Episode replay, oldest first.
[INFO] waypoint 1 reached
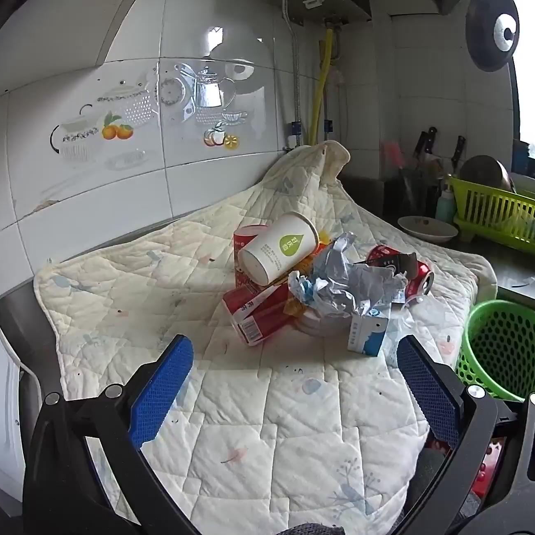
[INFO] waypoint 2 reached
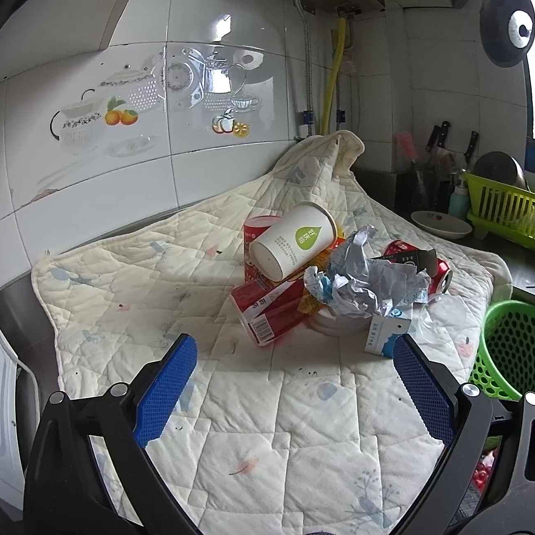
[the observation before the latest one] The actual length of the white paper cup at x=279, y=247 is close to 0.102 metres.
